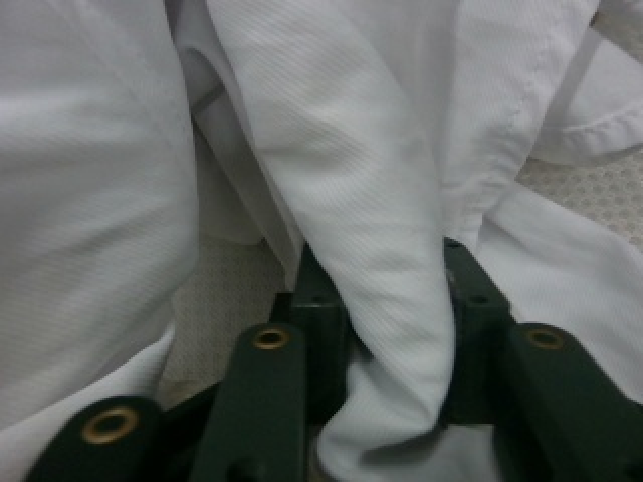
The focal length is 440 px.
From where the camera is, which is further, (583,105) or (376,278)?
(583,105)

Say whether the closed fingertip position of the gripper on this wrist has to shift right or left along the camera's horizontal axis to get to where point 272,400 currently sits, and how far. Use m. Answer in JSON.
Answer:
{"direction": "left", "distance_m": 0.022}

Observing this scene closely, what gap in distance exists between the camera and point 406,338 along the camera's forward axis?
0.073 metres

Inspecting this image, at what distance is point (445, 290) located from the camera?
0.251ft

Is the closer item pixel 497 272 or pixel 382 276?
pixel 382 276

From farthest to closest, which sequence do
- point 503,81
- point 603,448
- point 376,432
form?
point 503,81 → point 376,432 → point 603,448

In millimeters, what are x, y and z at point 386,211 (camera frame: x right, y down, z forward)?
(12, -5, 76)

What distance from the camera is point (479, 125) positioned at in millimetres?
112

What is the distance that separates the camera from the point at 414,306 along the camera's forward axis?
73mm

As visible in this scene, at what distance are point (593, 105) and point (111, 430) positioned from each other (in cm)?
14.4

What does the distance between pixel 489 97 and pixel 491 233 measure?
0.042m

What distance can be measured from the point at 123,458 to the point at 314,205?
47mm

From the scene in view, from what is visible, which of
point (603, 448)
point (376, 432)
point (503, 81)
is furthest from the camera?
point (503, 81)

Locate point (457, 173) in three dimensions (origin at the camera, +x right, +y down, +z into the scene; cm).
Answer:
(3.6, -1.8, 11.5)

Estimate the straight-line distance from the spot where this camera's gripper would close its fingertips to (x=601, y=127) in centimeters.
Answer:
8.0

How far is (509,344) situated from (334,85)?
52 millimetres

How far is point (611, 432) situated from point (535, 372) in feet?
0.038

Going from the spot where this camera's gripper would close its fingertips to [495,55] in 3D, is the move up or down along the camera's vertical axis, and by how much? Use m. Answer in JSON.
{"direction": "up", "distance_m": 0.056}

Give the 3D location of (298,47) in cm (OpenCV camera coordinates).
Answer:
(-0.4, -3.3, 7.5)

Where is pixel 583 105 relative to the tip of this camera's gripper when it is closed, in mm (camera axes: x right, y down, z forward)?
(63, -48, 13)

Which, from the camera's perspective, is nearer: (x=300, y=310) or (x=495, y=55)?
(x=300, y=310)

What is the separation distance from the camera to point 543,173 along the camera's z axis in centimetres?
13.8

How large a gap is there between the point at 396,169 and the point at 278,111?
0.023 m

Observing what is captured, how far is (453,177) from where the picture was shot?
0.115 metres

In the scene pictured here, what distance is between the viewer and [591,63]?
0.417 feet

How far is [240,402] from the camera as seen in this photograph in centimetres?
5.7

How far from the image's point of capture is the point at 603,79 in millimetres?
127
